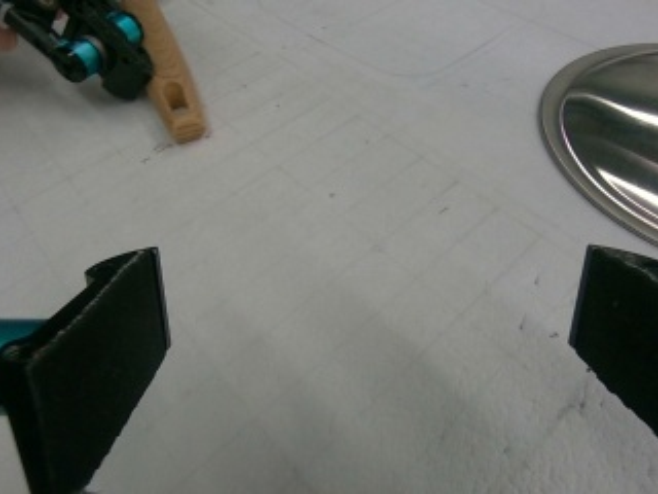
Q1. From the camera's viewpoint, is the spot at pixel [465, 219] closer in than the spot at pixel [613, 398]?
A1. No.

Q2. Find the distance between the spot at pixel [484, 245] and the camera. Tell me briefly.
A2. I'd estimate 162 mm.

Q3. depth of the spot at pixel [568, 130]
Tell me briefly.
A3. 193 mm from the camera.

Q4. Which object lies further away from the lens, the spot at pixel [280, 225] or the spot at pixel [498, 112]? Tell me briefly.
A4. Farther: the spot at pixel [498, 112]

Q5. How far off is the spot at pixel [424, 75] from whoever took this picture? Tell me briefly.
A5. Looks like 226 mm.

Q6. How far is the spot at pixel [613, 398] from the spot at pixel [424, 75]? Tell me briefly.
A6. Just about 165 mm.

